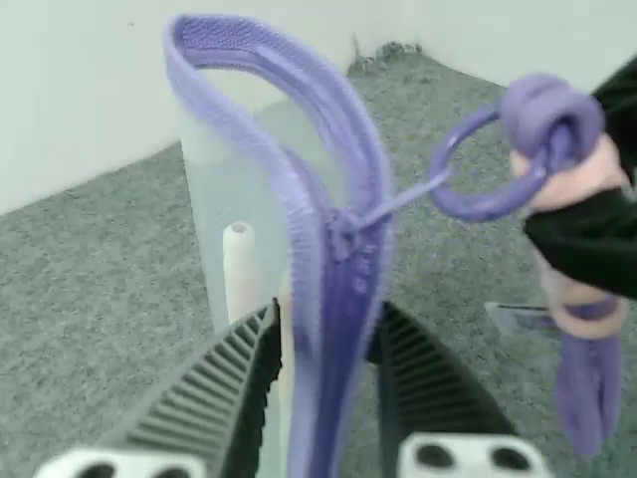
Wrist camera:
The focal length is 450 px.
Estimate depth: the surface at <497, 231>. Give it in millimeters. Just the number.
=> 396
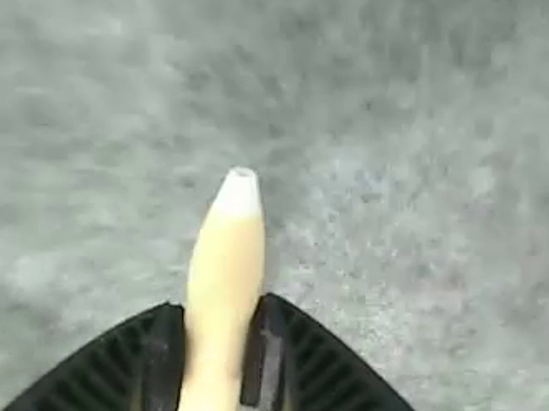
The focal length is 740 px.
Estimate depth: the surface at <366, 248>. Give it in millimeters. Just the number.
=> 170
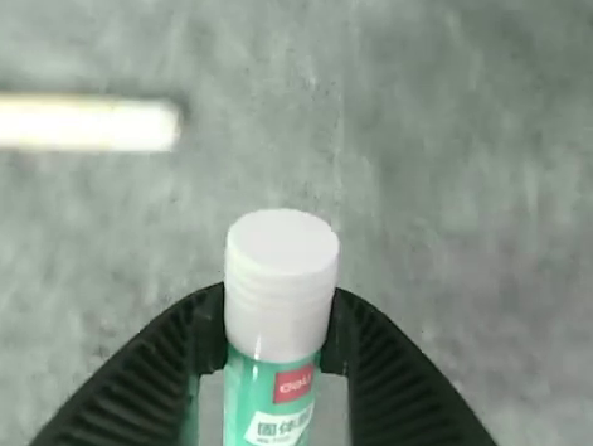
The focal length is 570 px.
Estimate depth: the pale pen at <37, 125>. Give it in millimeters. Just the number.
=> 143
